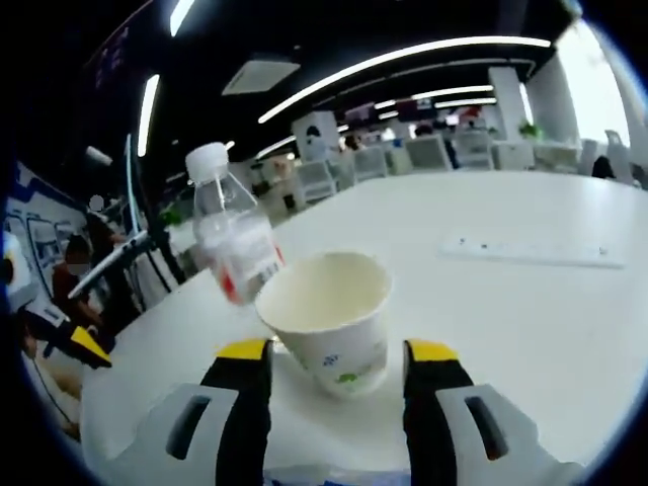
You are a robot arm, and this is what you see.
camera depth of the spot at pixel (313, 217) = 22.6 in.
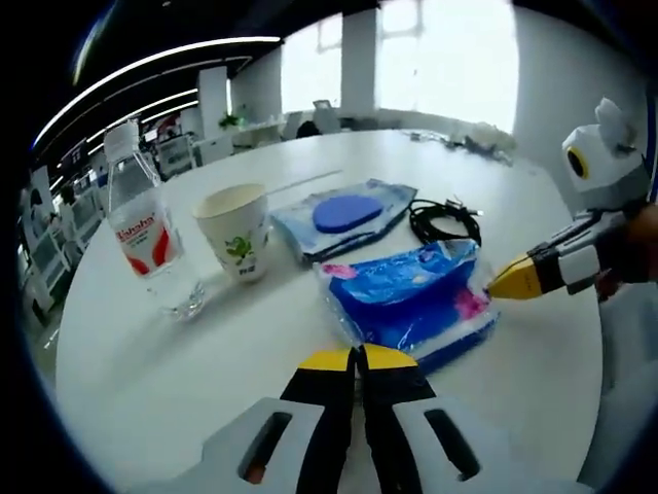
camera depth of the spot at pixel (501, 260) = 9.0 in.
